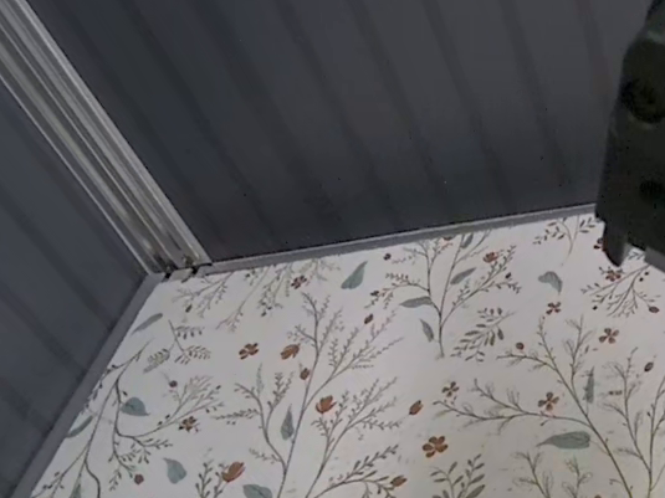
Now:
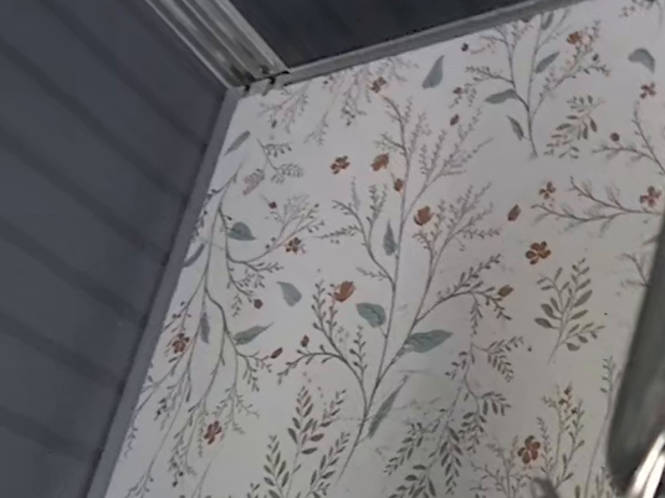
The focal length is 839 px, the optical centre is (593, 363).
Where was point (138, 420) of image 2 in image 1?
out of view
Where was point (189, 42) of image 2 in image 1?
[119, 229]
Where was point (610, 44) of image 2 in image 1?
[523, 265]
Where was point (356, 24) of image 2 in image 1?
[285, 228]
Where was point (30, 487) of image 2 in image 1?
out of view
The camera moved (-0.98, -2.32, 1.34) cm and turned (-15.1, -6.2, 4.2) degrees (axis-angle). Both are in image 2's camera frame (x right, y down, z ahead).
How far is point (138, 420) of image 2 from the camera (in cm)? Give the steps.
Same point in image 1: out of view, so can't triangulate
Depth by eye ≈ 61.4 cm
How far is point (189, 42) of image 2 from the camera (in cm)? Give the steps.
Same point in image 1: (119, 229)
Lens distortion: small, but non-square pixels can throw off triangulation
Depth by eye ≈ 75.5 cm
